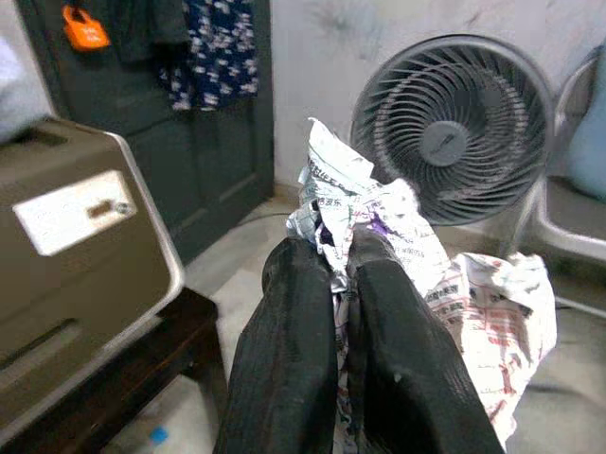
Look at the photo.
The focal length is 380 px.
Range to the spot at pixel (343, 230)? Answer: 81 mm
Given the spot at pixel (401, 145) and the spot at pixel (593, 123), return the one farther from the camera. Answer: the spot at pixel (593, 123)
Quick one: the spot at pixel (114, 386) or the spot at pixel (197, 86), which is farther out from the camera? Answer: the spot at pixel (197, 86)
